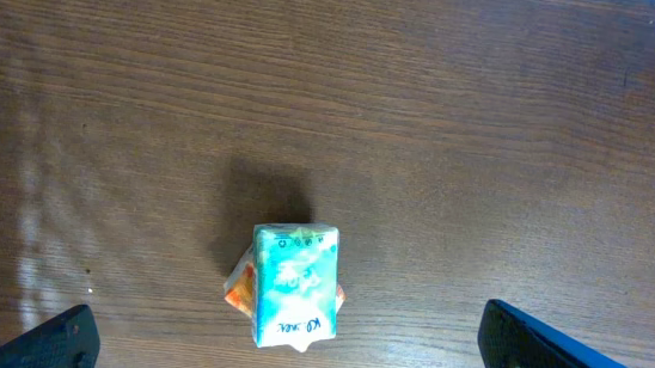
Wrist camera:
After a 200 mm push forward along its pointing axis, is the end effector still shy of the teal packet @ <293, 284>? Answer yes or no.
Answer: No
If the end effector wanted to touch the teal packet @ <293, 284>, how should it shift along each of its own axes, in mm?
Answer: 2 right, 87 down, 118 forward
